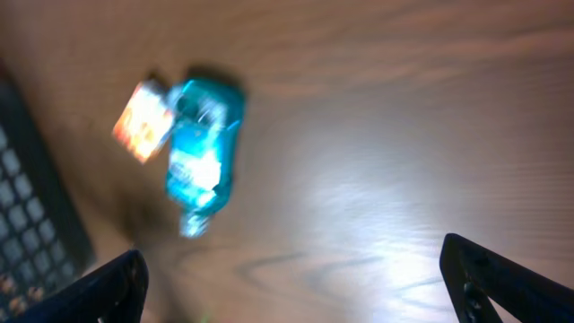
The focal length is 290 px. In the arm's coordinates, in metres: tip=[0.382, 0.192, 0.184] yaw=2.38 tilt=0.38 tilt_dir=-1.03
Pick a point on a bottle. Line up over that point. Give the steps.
Bottle: pixel (206, 102)
Spot straight below the gripper: (361, 134)
Error right in the image ≈ -0.139 m
Error up in the image ≈ 0.026 m
Image right, in the arm's axes = (cos(yaw), sin(yaw)) = (cos(2.38), sin(2.38)) = (-0.724, 0.690)
Image up, in the arm's axes = (-sin(yaw), cos(yaw)) = (-0.690, -0.724)
Move = error right × image right + error up × image up = -0.139 × (-0.724, 0.690) + 0.026 × (-0.690, -0.724) = (0.083, -0.115) m
Goal = tip + move = (0.382, 0.192) + (0.083, -0.115) = (0.465, 0.077) m
Length of the move = √(0.083² + (-0.115)²) = 0.142 m
Lined up before the move (within 0.02 m)? 0.142 ≥ 0.02, so no
